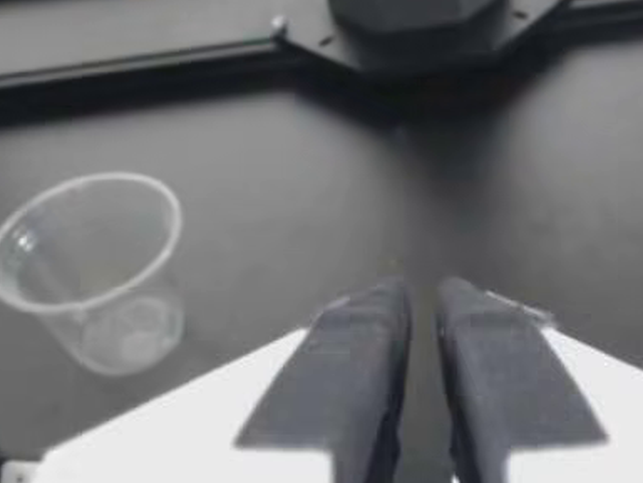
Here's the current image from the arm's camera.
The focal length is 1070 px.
**Determine whether the surface at (238, 244) is positioned at a distance of less than 0.2 metres from the camera.**
Nope

**how far between the surface at (293, 64) and the surface at (635, 143)
Answer in a sentence.**
A straight line from the surface at (293, 64) to the surface at (635, 143) would be 0.230 metres long.

**Measure the straight-line distance from the surface at (526, 0) to the surface at (357, 238). Answer in a sentence.**
distance from the surface at (526, 0) to the surface at (357, 238) is roughly 0.209 metres

**If I drew a straight line from the surface at (183, 363) to the surface at (601, 294), how long would it be? Answer in a sentence.**
The actual distance between the surface at (183, 363) and the surface at (601, 294) is close to 0.210 metres.

**the depth at the surface at (293, 64)? Answer in a sentence.**
The camera is separated from the surface at (293, 64) by 0.698 metres.

**How far away does the surface at (635, 143) sit from the point where this was shot? Answer in a sentence.**
Measured from the camera, the surface at (635, 143) is 0.589 metres away.

**What depth does the camera see the surface at (183, 363) at? Answer in a sentence.**
The surface at (183, 363) sits 0.541 metres from the camera.

